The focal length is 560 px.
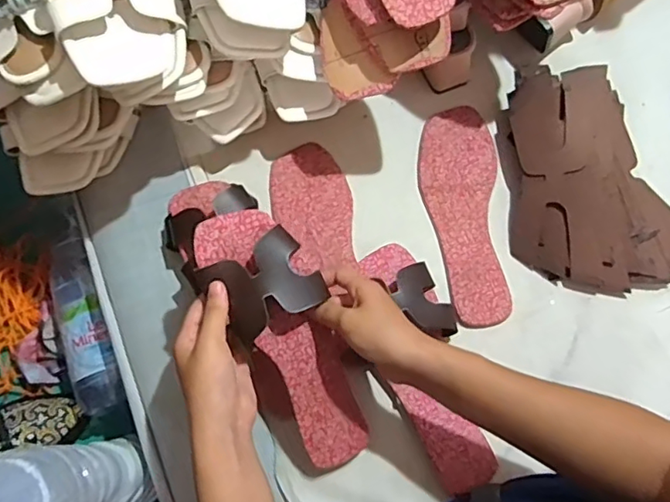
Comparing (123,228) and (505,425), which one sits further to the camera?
(123,228)

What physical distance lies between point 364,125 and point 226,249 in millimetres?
247

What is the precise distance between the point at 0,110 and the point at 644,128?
64.8 centimetres

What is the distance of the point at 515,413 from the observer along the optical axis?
1.330 ft

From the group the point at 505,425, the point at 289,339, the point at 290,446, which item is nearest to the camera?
the point at 505,425

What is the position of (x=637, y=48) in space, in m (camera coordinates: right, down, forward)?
(0.356, -0.239, 0.637)

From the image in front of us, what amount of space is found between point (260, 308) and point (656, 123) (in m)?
0.48

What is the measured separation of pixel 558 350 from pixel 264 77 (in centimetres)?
40.7

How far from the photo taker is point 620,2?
2.162ft

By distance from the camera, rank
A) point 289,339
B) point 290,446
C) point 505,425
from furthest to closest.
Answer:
point 290,446 > point 289,339 > point 505,425

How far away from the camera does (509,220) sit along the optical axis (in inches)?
23.14

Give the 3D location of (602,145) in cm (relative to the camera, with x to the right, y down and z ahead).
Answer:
(27.6, -10.9, 56.2)

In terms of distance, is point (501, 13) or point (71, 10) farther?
point (501, 13)

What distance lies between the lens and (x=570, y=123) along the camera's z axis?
1.872ft

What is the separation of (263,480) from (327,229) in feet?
0.86

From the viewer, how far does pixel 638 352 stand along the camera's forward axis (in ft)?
1.80

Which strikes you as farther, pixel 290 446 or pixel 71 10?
pixel 290 446

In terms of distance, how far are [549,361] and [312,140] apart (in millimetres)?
342

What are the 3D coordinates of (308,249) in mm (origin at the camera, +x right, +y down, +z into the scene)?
(-27, -1, 590)

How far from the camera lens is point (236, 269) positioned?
1.494ft

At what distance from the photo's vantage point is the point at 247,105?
0.58 m

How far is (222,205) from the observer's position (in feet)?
1.83

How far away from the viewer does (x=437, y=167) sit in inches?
23.97
